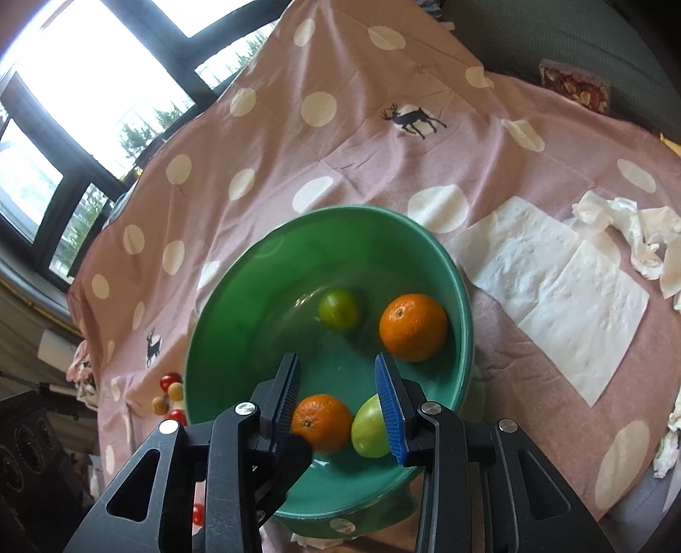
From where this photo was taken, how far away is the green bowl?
19.0 centimeters

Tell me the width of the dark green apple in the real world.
3.3 centimeters

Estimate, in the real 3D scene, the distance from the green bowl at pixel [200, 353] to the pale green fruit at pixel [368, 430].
14.4 centimeters

